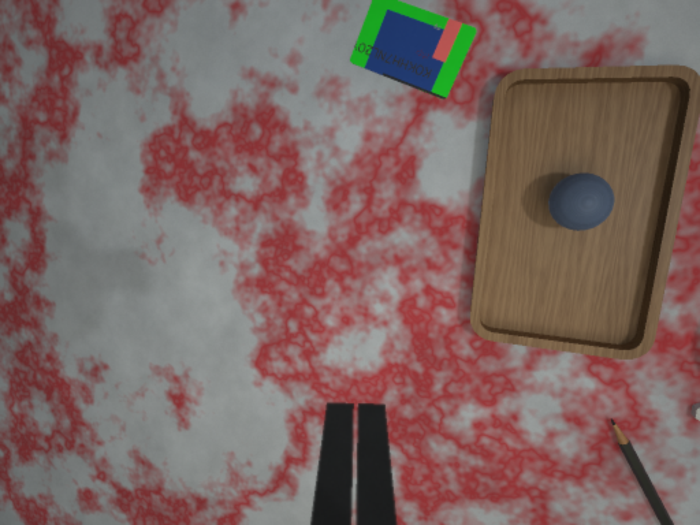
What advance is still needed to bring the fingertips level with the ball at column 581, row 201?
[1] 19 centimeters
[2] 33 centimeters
[1]

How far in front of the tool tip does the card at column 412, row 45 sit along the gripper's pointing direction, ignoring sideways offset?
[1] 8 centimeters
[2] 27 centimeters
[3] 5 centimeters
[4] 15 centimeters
[2]

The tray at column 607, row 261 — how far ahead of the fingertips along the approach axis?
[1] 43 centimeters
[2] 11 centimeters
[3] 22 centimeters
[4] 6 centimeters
[3]

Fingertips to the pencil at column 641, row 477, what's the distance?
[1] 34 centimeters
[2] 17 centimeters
[1]

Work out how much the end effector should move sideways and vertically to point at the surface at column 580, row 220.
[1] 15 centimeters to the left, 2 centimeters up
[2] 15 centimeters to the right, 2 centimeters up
[2]

